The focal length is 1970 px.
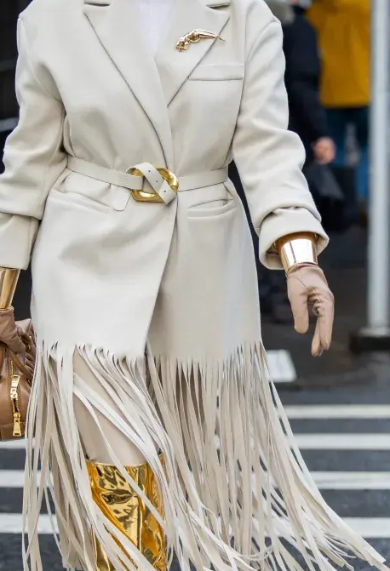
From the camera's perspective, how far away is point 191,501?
446 centimetres

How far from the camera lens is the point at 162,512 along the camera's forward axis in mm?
4410

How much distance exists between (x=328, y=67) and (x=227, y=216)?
1029cm

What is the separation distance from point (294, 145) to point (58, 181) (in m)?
0.53

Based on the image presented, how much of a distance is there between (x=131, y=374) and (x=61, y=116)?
0.59 m

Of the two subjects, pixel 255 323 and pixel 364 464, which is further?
pixel 364 464

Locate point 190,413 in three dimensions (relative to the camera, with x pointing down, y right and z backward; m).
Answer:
(0.29, -0.01, -4.41)

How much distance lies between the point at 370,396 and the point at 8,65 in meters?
12.0

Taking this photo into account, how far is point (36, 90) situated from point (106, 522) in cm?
95

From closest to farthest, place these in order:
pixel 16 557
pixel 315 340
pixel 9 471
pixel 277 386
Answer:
1. pixel 315 340
2. pixel 16 557
3. pixel 9 471
4. pixel 277 386

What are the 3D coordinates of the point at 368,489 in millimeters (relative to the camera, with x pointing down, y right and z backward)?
(736, 624, -7120)

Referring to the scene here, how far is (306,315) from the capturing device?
4.06m

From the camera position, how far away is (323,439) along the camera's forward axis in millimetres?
8039

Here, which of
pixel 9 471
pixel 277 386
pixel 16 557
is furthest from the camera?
pixel 277 386

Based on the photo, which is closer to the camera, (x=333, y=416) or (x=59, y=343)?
(x=59, y=343)

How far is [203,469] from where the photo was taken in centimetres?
447

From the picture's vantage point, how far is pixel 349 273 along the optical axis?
12.3 m

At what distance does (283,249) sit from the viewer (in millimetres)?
4193

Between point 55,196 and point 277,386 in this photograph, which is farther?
point 277,386

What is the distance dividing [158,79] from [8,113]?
16.3m

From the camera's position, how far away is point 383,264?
32.6ft

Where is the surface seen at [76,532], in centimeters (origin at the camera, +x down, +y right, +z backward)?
(56, -27, -452)

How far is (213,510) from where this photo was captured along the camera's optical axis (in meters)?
4.49
